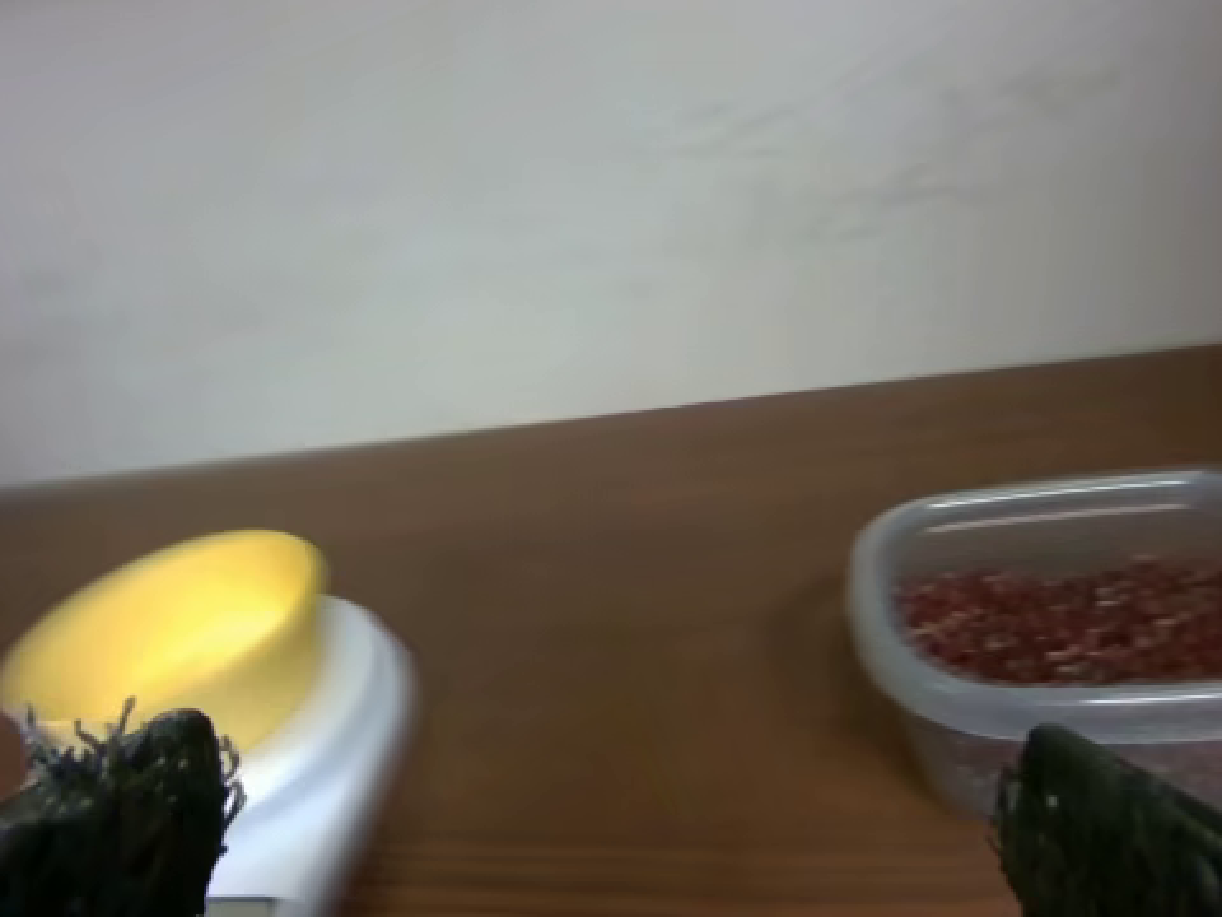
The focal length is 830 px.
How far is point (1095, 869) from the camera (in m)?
0.079
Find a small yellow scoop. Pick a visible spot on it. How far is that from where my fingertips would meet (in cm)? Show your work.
Where the fingertips would meet: pixel (622, 760), depth: about 9.5 cm
Small yellow scoop: pixel (187, 632), depth: about 38.2 cm
Ahead = object depth - fingertip depth = 38.2 - 9.5 = 28.7 cm
Right of the fingertips: about -20.3 cm
Down from the fingertips: about 4.7 cm
Total distance = sqrt(ahead^2 + right^2 + down^2) = sqrt(28.7^2 + (-20.3)^2 + 4.7^2) = 35.5 cm
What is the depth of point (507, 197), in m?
0.581
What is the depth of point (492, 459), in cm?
61.7
